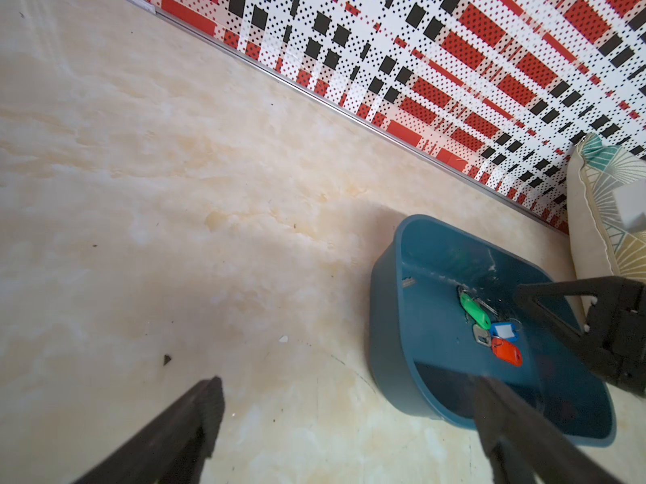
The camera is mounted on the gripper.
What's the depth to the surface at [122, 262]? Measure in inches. 7.9
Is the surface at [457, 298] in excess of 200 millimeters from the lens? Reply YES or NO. YES.
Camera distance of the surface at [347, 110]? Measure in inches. 18.1
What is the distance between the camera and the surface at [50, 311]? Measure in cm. 17.4
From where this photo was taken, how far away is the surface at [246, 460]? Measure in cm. 17.3
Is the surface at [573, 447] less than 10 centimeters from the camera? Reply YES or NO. YES.
